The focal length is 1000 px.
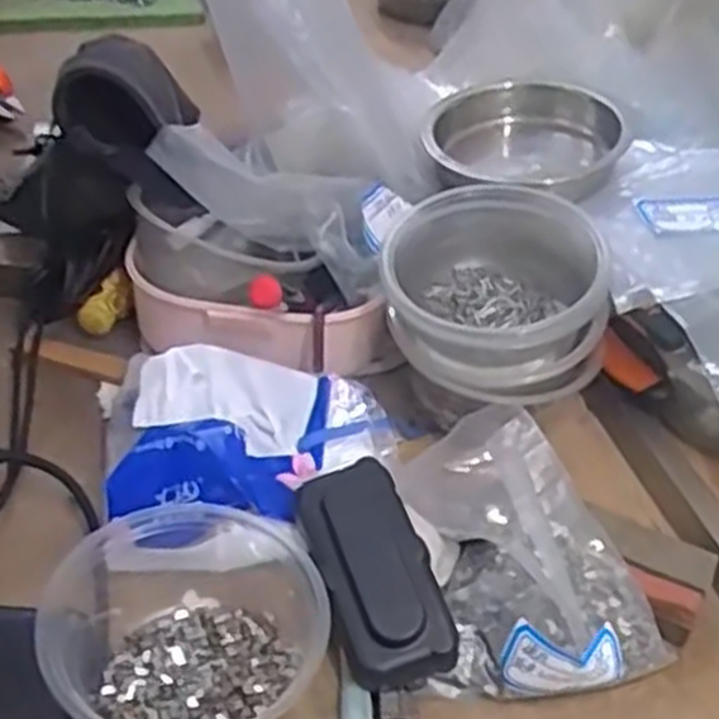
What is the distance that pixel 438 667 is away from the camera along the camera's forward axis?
42.9 centimetres

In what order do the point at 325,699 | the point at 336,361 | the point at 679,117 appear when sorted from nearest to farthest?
the point at 325,699
the point at 336,361
the point at 679,117

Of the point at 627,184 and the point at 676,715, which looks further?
the point at 627,184

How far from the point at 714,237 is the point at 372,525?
25.1 cm

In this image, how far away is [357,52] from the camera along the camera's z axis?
0.59 m

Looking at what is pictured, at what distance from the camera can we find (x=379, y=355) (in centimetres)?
59.2

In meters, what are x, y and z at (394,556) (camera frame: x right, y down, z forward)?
(0.016, 0.090, 0.449)

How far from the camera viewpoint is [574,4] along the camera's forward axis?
65.0cm

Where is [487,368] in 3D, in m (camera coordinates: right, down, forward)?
(0.066, 0.005, 0.512)

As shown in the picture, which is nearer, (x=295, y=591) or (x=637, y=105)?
(x=295, y=591)

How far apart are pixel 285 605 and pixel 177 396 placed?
0.11m

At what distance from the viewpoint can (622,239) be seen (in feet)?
1.77

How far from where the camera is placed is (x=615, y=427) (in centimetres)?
56.6

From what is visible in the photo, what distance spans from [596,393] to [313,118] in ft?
0.79

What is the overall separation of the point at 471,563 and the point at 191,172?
26.5 cm

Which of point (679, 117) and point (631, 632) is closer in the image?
point (631, 632)

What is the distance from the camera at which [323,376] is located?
52.5 centimetres

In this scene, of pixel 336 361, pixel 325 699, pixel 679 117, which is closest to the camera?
pixel 325 699

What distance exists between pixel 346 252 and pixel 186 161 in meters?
0.10

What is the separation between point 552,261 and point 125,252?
9.36 inches

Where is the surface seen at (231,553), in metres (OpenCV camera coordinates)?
(-0.063, 0.095, 0.482)

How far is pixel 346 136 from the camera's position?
2.019ft

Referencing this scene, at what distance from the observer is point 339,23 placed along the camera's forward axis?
572 mm
